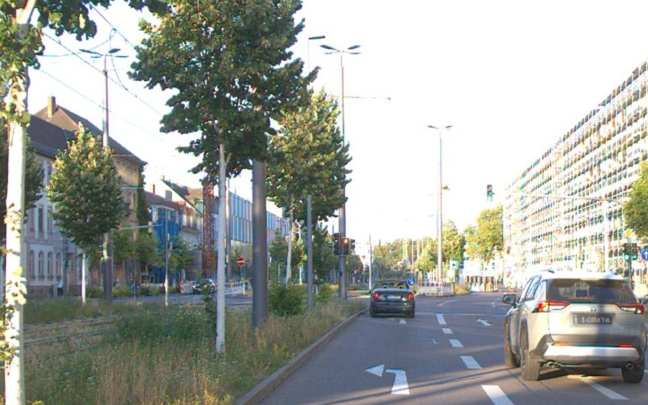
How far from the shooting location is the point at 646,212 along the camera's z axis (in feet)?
150

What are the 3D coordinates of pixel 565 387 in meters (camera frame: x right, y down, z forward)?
(3.53, 2.57, 15.51)

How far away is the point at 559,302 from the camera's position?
50.1ft

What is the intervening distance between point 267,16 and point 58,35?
8841 mm

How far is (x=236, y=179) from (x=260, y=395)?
679 cm

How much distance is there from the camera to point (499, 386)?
15.5 meters

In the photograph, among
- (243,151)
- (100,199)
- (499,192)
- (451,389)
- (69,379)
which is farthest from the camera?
(499,192)

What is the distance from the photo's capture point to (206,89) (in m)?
18.2

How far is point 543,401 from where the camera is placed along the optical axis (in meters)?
13.7

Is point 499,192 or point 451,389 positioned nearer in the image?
point 451,389

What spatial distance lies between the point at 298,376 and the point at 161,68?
17.7 ft

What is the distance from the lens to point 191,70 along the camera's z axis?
18.5 m

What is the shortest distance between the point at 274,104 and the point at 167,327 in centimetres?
419

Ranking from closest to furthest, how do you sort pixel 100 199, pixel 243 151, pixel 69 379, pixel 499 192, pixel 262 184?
pixel 69 379, pixel 243 151, pixel 262 184, pixel 100 199, pixel 499 192

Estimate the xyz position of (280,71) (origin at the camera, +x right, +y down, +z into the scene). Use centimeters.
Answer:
(-73, -215, 1902)

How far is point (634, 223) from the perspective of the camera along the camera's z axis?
46.5 m

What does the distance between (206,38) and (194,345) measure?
5.07 meters

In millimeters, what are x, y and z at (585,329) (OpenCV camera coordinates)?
(3717, 1714, 15120)

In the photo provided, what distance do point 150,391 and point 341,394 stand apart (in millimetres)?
3036

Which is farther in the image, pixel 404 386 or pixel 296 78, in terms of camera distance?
pixel 296 78

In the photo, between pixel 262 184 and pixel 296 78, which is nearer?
pixel 296 78

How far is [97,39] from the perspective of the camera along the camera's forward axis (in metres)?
9.62

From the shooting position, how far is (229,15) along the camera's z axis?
18.0m
